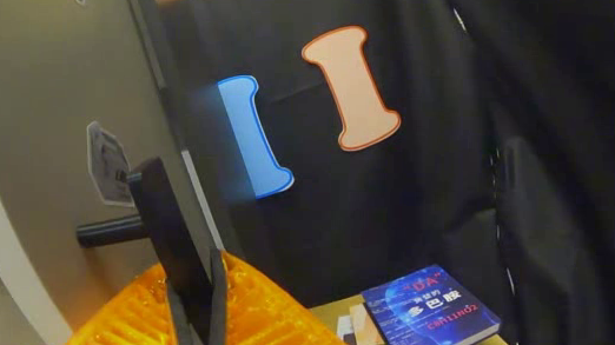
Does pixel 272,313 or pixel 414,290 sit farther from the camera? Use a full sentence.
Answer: Of pixel 272,313 and pixel 414,290, the camera is farther from pixel 414,290.
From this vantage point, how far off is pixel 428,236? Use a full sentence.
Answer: Pixel 428,236 sits 100.0 centimeters from the camera.
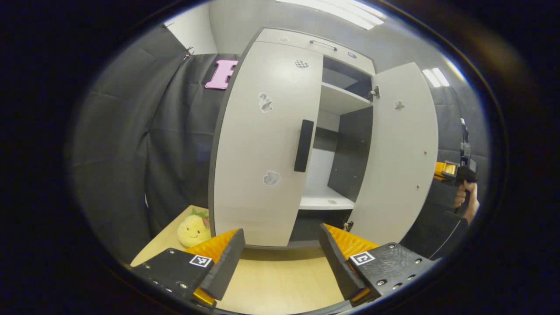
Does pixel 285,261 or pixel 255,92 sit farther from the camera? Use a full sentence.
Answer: Of pixel 285,261 and pixel 255,92, the camera is farther from pixel 285,261.
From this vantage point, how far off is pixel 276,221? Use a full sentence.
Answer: Pixel 276,221 sits 41.2 centimeters from the camera.
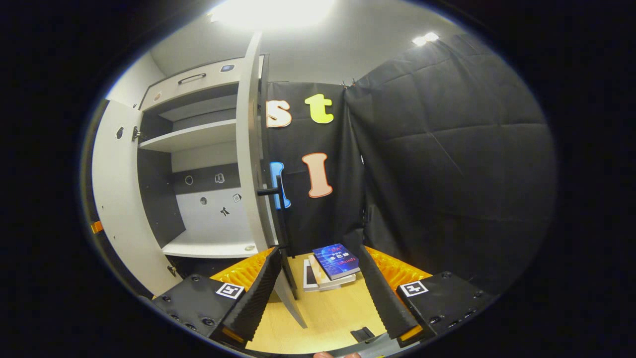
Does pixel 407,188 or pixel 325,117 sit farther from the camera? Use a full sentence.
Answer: Of pixel 407,188 and pixel 325,117, the camera is farther from pixel 325,117.
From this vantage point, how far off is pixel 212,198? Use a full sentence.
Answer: Pixel 212,198 sits 54.8 centimeters from the camera.
